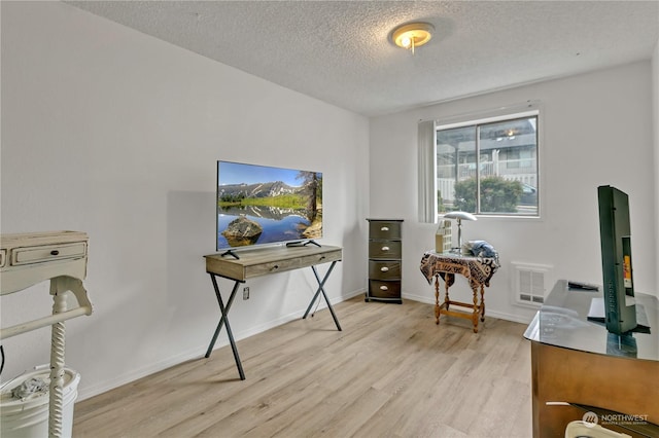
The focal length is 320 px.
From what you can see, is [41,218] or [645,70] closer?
[41,218]

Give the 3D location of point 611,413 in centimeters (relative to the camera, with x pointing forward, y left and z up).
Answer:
(107, -95, -66)

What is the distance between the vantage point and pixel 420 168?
4.11 meters

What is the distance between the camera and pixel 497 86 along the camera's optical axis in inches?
135

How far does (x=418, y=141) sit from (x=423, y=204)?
82 centimetres

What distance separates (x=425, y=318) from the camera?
3602mm

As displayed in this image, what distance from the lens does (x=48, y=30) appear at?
6.46 feet

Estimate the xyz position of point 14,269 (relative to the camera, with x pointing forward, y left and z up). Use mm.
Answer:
(1178, 1160, -188)

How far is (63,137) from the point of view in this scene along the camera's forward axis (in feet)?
6.63

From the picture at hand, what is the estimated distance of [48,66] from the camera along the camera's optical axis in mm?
1972

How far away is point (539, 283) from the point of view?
11.0 ft

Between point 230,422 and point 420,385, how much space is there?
1284 mm

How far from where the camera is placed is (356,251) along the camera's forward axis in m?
4.55

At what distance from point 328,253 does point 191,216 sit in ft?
4.26

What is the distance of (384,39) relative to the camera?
2445 millimetres

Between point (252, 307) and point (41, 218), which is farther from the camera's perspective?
point (252, 307)

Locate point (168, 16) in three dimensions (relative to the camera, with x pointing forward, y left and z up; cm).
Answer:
(217, 109, 137)

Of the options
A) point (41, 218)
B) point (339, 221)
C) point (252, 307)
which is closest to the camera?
point (41, 218)

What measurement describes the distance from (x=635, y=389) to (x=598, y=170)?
2728 millimetres

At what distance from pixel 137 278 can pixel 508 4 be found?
10.3ft

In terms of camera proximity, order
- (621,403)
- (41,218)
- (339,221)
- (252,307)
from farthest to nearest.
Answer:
(339,221) > (252,307) > (41,218) > (621,403)

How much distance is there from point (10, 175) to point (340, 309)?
3160mm
